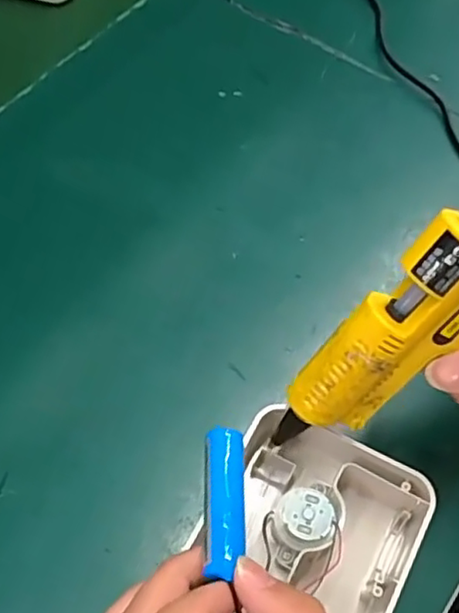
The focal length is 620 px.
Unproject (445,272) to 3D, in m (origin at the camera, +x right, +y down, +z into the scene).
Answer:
(0.084, -0.013, 0.244)

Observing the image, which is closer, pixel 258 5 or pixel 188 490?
pixel 188 490

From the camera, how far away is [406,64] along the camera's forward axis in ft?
1.657

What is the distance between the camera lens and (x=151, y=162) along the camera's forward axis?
45.2cm

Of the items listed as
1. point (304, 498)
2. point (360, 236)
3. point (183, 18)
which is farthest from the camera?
point (183, 18)

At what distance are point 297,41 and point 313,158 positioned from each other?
0.125 meters

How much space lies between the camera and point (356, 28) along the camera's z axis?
21.07 inches

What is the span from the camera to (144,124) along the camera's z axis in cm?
46.8

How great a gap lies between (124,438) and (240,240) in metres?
0.156

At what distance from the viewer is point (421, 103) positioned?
0.492 m

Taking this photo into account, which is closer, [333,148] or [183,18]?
[333,148]

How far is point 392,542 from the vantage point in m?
0.316

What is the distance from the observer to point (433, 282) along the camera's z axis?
0.248m

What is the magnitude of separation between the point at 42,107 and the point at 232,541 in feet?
1.186

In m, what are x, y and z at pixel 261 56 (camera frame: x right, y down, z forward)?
(0.026, -0.200, 0.518)

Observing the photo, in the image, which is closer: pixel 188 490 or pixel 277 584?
pixel 277 584

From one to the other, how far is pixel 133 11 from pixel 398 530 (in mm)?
459

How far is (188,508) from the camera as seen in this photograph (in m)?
0.336

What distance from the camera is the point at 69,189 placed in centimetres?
43.5

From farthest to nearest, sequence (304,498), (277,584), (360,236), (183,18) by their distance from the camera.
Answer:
(183,18), (360,236), (304,498), (277,584)

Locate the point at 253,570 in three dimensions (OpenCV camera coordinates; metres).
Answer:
(0.009, 0.106, 0.242)

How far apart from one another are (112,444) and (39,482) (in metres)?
0.045

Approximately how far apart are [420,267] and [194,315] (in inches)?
7.00
